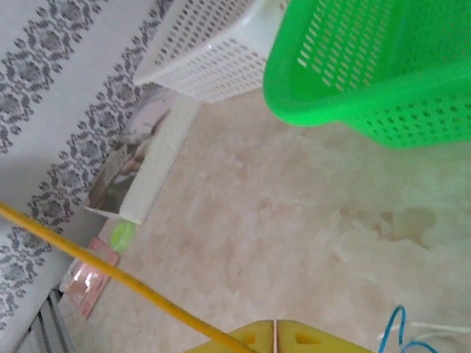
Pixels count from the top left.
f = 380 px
(1) Hit the green basket @ (x=416, y=55) sideways toward the nearest side edge of the frame. Which way is that, left or right?
Solution: right
(2) If I pad the canvas so the green basket @ (x=416, y=55) ends up centred, which side needs the extra padding, right or left?
Solution: right
